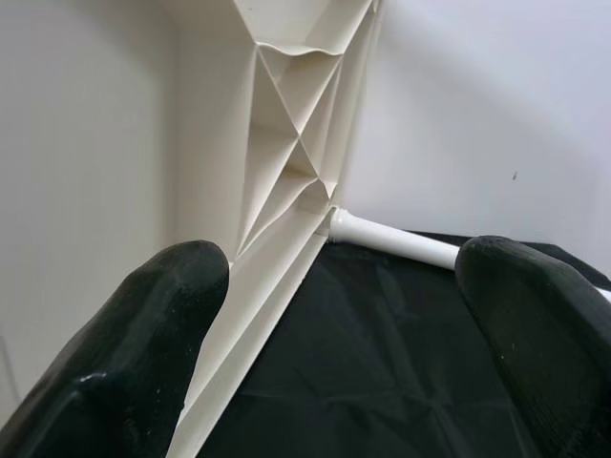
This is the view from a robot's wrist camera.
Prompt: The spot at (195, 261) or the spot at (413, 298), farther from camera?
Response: The spot at (413, 298)

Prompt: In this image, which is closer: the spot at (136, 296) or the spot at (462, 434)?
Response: The spot at (136, 296)

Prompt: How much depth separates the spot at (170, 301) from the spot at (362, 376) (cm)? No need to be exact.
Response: 31 centimeters

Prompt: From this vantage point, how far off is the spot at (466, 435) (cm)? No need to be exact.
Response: 34 centimeters

